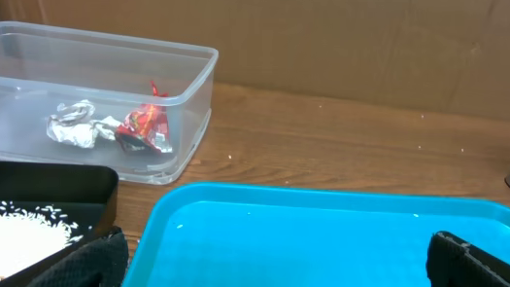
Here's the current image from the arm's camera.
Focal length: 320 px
Query: what sideways move puts the gripper in line with the black tray at (78, 188)? Measure in inches. Number only. Positive means right.
Result: -7.6
Query: Measured only along the gripper's pointing direction, how far away from the fingertips is the black tray at (78, 188)? Measure in inches. Number only.
Result: 6.9
